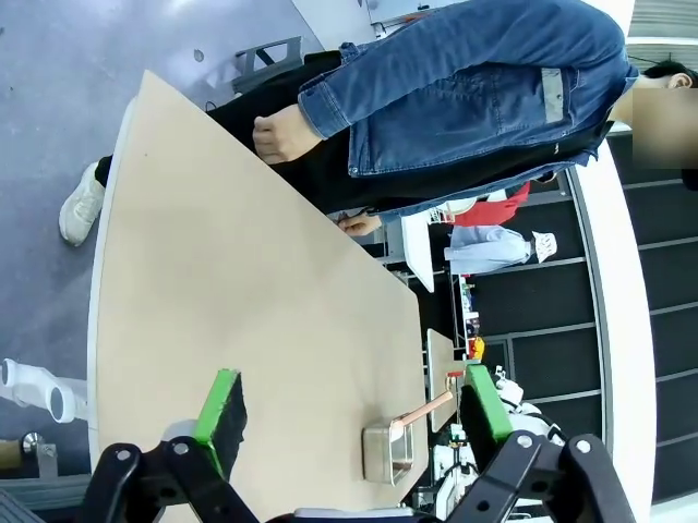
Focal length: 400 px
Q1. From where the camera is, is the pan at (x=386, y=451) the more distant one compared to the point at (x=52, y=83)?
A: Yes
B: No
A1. B

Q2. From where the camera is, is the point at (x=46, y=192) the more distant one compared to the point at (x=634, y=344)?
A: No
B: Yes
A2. A

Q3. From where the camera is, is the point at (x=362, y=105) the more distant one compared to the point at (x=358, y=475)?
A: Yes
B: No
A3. B

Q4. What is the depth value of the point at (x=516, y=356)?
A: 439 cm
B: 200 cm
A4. A

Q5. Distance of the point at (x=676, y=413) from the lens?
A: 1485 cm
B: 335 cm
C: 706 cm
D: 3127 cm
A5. B

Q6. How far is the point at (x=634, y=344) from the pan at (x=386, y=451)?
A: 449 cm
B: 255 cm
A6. A

